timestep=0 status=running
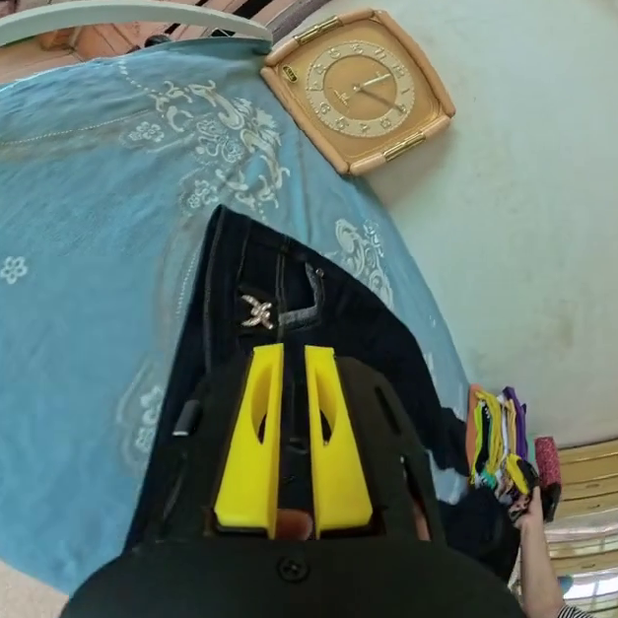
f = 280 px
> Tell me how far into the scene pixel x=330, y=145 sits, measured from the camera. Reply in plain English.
The camera sees pixel x=330, y=145 at a depth of 0.857 metres.
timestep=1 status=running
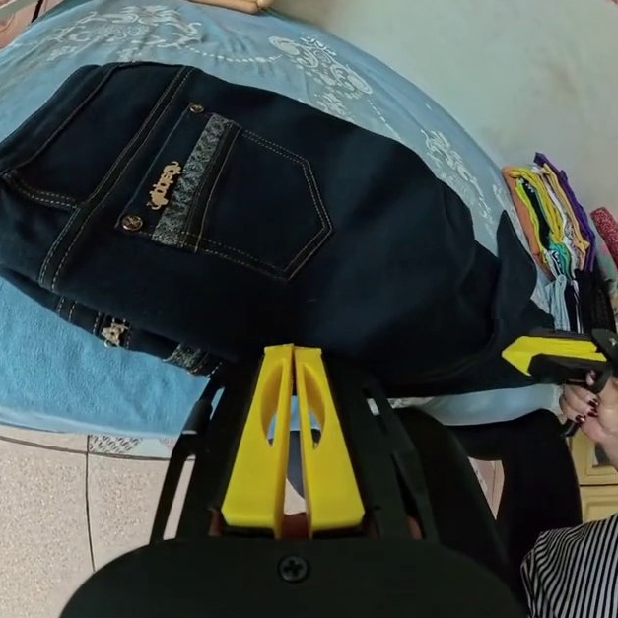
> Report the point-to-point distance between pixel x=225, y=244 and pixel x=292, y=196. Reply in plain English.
A string stretched from pixel x=225, y=244 to pixel x=292, y=196 would measure 0.103 metres.
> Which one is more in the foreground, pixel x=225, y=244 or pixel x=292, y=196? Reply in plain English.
Between pixel x=225, y=244 and pixel x=292, y=196, the one more in the foreground is pixel x=225, y=244.
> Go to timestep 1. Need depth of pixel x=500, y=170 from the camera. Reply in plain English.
Measured from the camera, pixel x=500, y=170 is 1.330 metres away.
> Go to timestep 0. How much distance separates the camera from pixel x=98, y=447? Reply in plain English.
The distance from the camera to pixel x=98, y=447 is 0.208 metres.
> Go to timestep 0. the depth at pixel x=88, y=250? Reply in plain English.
Pixel x=88, y=250 is at a depth of 0.269 metres.
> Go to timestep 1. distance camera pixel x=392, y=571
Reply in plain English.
The distance from the camera to pixel x=392, y=571 is 0.038 metres.
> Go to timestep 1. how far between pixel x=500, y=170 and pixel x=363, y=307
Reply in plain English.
Pixel x=363, y=307 lies at a distance from pixel x=500, y=170 of about 1.702 metres.
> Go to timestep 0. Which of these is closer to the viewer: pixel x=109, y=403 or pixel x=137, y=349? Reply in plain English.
Comparing pixel x=109, y=403 and pixel x=137, y=349, the smaller distance from the camera belongs to pixel x=109, y=403.
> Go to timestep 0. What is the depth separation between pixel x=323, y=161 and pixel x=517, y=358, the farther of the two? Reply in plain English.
Along the optical axis, pixel x=517, y=358 is offset behind pixel x=323, y=161 by 0.527 metres.
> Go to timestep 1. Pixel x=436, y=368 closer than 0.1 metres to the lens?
No
